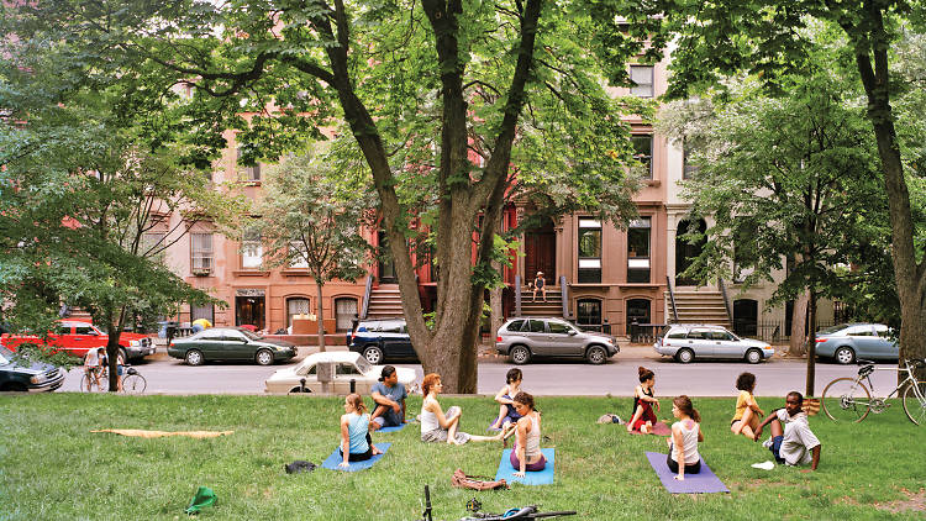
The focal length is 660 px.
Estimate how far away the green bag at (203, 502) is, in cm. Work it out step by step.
Endpoints: (207, 486), (191, 515)
Actual span ~ 32.9 cm
Span in pixels = sqrt((207 - 191)**2 + (515 - 486)**2) = 33 px
Distance = focal length * actual span / span in pixels = 660 * 32.9 / 33 = 658.0 cm
